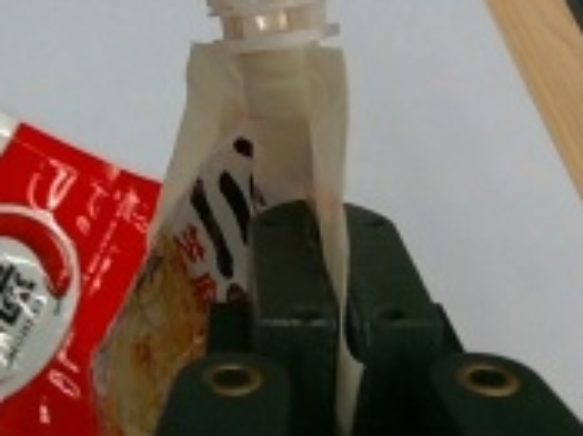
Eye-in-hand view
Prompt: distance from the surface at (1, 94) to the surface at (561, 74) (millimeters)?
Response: 342 mm.

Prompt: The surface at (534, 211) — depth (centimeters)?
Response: 40.4 cm.

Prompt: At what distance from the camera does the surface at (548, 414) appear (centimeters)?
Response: 6.6 cm.

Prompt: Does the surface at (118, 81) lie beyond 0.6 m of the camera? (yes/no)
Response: No.

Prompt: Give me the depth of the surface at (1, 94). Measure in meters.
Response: 0.317 m.

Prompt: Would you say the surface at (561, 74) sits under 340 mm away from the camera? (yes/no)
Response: No.

